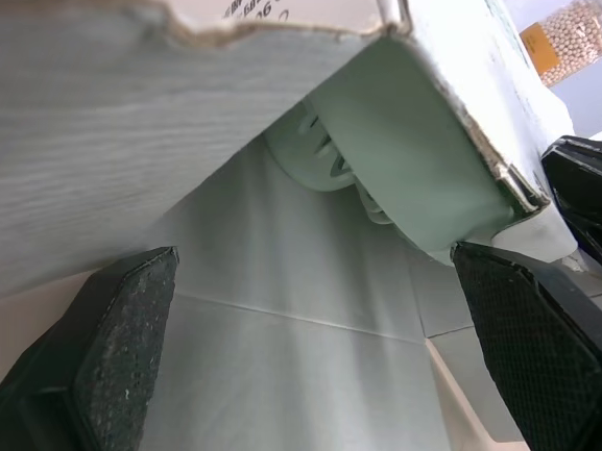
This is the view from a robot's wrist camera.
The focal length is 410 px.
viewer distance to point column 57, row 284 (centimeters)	7.6
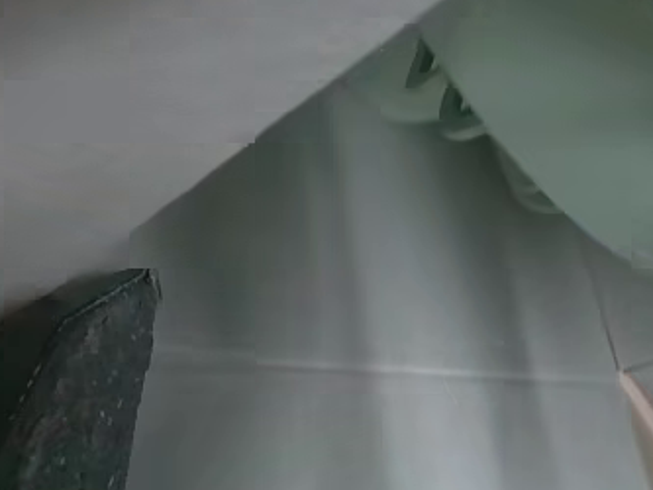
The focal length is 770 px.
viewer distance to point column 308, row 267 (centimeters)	12.1
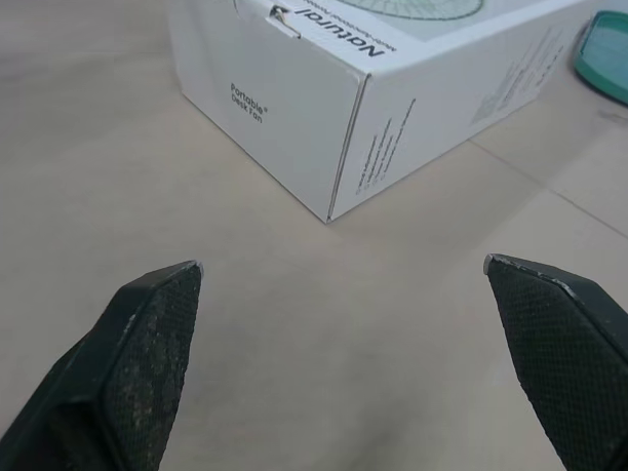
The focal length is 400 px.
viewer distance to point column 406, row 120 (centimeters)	19.9
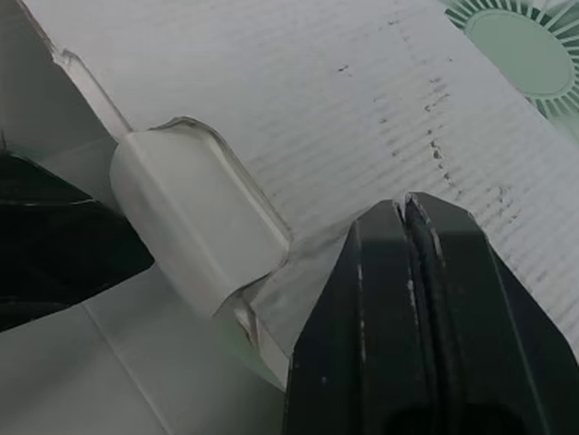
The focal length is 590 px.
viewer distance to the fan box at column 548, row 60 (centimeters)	13.3
